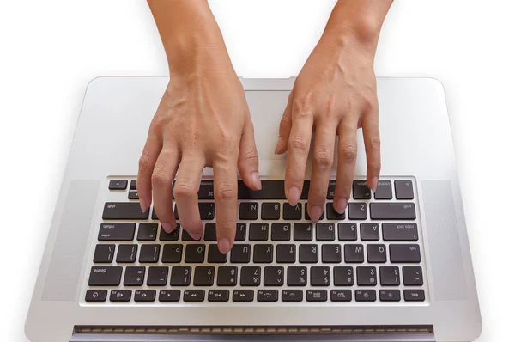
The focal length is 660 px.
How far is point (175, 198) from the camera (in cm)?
54.0
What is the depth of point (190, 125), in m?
0.566
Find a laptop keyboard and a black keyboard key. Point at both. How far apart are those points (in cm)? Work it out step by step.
Laptop keyboard: at (263, 250), depth ≈ 55.4 cm
Black keyboard key: at (124, 211), depth ≈ 58.0 cm
Gap across the image ≈ 12.6 cm
Depth gap = 58.0 - 55.4 = 2.6 cm
Straight-line distance = √(gap across the image² + depth gap²) = √(12.6² + 2.6²) = 12.9 cm
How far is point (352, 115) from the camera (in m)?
0.581
